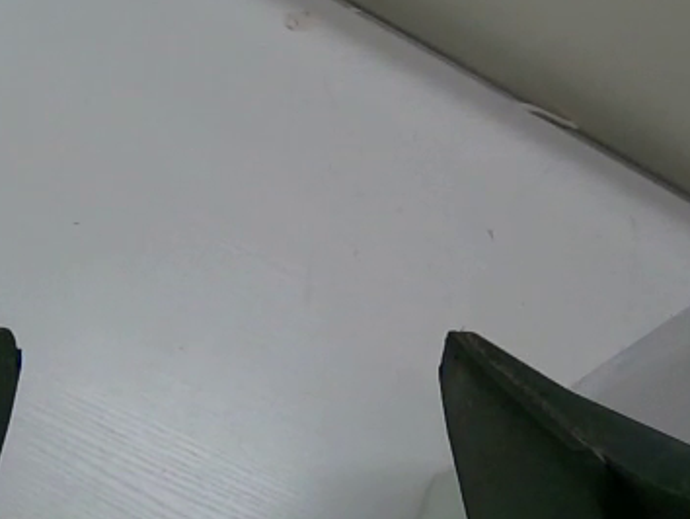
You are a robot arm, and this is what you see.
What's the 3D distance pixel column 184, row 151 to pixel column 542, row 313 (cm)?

33.1 centimetres

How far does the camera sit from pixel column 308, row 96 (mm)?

679 millimetres

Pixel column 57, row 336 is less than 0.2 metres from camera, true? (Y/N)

N

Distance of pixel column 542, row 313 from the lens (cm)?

67.3 centimetres

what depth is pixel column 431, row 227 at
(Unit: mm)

667 millimetres

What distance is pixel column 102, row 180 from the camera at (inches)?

21.9 inches

